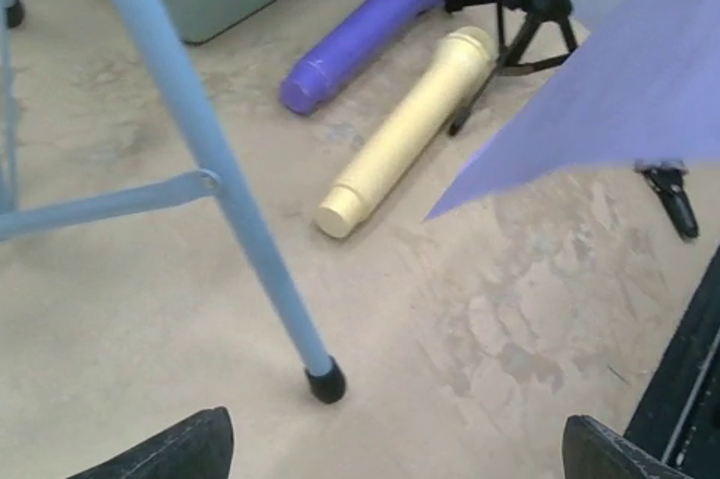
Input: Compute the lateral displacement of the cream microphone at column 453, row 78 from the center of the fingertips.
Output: 2.6cm right.
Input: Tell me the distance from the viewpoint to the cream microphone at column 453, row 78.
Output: 48.1cm.
